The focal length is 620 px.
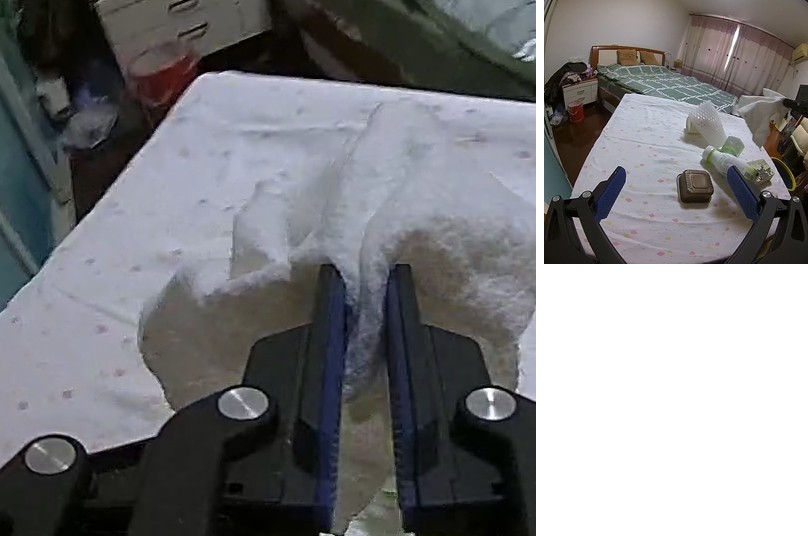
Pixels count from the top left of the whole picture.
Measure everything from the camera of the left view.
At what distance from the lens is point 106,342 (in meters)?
0.45

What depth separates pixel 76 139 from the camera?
2066mm

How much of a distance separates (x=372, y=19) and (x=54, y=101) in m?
1.21

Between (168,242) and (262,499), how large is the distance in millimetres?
444

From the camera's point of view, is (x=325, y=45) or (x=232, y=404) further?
(x=325, y=45)

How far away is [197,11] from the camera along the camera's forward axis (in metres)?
1.98

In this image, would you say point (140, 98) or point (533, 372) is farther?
point (140, 98)

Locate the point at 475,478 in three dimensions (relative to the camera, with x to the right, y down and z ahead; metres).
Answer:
(0.025, 0.028, 0.073)

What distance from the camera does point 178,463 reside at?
0.07 m

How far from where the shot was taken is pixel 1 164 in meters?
1.48

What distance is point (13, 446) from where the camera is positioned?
404 millimetres

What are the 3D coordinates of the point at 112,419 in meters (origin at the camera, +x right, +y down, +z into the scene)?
(-0.106, 0.105, 0.400)

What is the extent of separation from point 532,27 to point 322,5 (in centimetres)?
78.8

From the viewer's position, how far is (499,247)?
0.467 ft

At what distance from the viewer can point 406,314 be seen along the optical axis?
108 mm

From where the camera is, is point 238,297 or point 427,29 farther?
point 427,29

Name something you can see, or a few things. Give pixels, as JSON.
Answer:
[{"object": "white cloth", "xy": [368, 218]}]

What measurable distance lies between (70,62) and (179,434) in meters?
2.18
